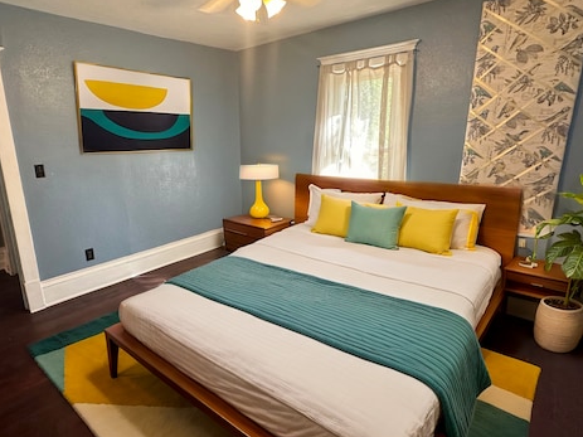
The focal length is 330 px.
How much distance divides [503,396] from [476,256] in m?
0.92

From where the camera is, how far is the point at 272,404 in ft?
4.30

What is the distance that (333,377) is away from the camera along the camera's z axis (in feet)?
4.36

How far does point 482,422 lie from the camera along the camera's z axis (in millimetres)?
1886

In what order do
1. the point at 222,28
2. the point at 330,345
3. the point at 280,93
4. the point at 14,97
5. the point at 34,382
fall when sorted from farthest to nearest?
the point at 280,93 → the point at 222,28 → the point at 14,97 → the point at 34,382 → the point at 330,345

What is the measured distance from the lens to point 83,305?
2.84 m

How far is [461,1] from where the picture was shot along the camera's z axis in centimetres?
267

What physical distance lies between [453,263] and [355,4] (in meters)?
2.20

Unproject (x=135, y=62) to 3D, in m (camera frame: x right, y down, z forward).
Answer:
(-1.57, -1.56, 3.08)

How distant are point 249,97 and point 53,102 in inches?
85.1

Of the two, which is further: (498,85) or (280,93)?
(280,93)

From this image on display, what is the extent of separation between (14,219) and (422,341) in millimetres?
3057

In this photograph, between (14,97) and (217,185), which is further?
(217,185)

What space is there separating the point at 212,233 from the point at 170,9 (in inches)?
101

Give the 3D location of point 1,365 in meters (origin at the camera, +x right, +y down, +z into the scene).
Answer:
(-1.96, 0.99, 2.06)

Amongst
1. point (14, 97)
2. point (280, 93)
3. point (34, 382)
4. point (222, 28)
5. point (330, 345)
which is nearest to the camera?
point (330, 345)

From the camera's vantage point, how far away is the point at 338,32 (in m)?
3.25

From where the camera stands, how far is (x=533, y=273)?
8.38 feet

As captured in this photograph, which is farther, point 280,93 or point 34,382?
point 280,93

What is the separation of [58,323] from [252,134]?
2.88 metres

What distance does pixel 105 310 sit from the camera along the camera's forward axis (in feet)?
9.12

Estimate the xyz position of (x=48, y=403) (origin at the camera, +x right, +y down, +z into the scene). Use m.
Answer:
(-1.42, 1.07, 1.81)

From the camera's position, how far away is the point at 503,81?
2616mm
